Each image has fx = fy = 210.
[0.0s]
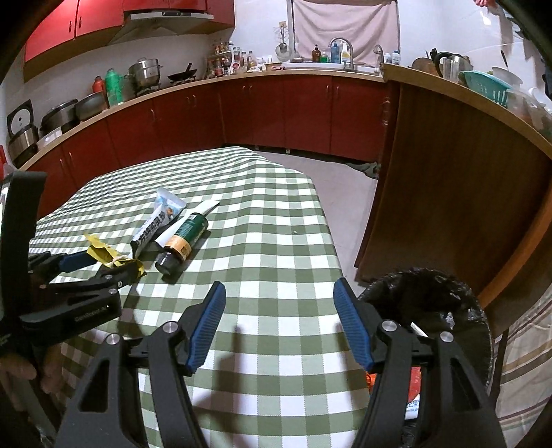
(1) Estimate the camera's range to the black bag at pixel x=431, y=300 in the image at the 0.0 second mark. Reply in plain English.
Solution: The camera is 22.9 centimeters from the black bag at pixel x=431, y=300 in the image at the 0.0 second mark.
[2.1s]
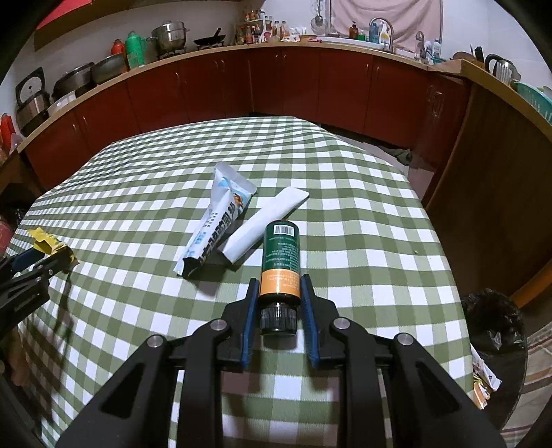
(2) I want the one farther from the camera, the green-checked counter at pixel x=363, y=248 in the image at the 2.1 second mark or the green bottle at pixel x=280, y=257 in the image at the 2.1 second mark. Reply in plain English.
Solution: I'd go with the green-checked counter.
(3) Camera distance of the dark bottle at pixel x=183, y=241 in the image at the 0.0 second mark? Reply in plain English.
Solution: It's roughly 18.1 centimeters from the lens.
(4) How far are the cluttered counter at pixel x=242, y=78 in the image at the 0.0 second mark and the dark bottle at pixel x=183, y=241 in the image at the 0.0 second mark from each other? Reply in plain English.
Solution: Roughly 182.9 centimeters in a straight line.
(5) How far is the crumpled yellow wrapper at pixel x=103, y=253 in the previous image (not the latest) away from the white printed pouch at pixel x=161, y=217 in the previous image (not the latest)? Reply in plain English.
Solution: About 8.2 centimeters apart.
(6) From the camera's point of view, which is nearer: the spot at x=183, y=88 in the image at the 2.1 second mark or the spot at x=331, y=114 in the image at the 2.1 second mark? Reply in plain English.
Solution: Looks like the spot at x=183, y=88 in the image at the 2.1 second mark.
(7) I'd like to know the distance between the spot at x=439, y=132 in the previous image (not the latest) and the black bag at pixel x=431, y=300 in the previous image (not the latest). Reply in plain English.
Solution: 38.3 centimeters
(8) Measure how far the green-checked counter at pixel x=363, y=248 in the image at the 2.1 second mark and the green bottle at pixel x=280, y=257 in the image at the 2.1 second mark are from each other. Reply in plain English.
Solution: Approximately 6.4 centimeters.
